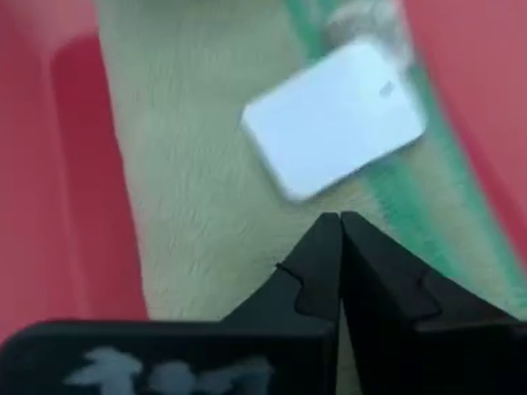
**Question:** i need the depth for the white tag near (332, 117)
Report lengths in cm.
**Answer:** 12.5 cm

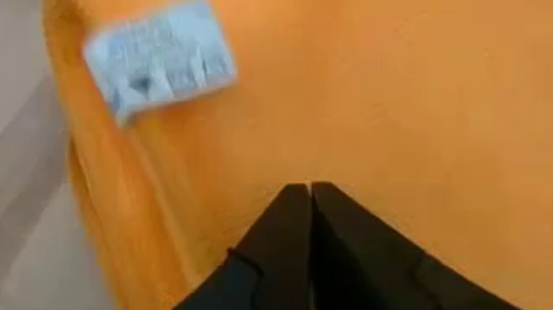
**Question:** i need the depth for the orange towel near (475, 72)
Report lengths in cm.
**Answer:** 13.5 cm

